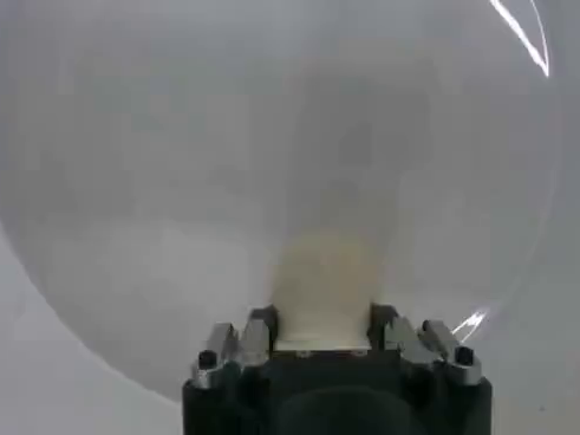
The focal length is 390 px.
How far away from the viewer does pixel x=477, y=195 sit? Answer in meters.
0.239 m
What's the range from the camera to pixel x=117, y=228? Answer in meters.
0.215 m
Answer this for the image: pixel x=442, y=306 closer to the camera than pixel x=89, y=210? Yes or no?
No
